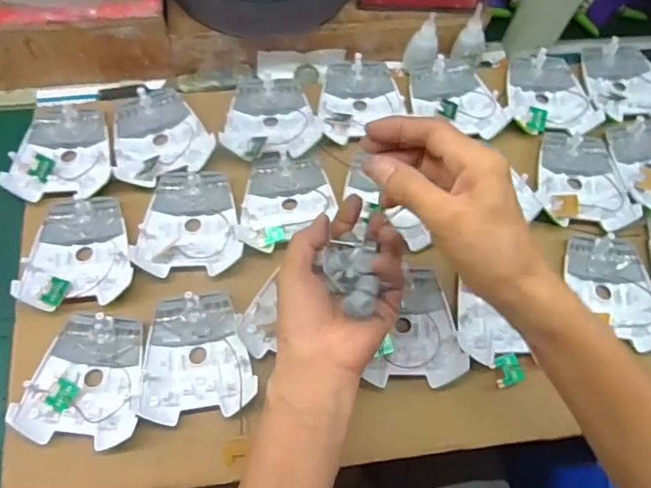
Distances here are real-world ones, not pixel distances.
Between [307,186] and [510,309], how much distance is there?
26.6 cm

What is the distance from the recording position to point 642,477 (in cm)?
33.6

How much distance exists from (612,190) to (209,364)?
434 mm

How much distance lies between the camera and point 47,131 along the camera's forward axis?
1.795 feet

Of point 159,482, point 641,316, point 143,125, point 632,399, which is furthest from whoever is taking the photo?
point 143,125

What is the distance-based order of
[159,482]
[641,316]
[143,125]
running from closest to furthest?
[159,482] → [641,316] → [143,125]

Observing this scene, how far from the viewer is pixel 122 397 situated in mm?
450

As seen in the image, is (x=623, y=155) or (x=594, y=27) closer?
(x=623, y=155)

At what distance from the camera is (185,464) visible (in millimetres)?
440

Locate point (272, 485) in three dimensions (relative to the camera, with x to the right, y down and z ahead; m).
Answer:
(-0.035, 0.160, 0.348)

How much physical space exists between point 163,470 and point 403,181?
314 millimetres

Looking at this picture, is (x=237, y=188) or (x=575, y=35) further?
(x=575, y=35)

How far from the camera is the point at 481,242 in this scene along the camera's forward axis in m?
0.31

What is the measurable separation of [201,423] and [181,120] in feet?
1.02

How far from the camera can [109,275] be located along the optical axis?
0.48 m

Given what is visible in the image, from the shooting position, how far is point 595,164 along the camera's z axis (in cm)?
55.3

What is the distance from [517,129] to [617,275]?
18.3cm

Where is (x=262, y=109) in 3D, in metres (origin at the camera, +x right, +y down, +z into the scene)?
(-0.068, -0.147, 0.573)

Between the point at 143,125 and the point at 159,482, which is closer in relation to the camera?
the point at 159,482

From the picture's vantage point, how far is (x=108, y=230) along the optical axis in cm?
50.6

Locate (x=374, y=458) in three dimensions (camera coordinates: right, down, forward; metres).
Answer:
(0.043, 0.188, 0.460)

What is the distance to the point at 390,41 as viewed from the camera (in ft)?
1.97

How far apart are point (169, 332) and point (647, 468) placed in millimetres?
377
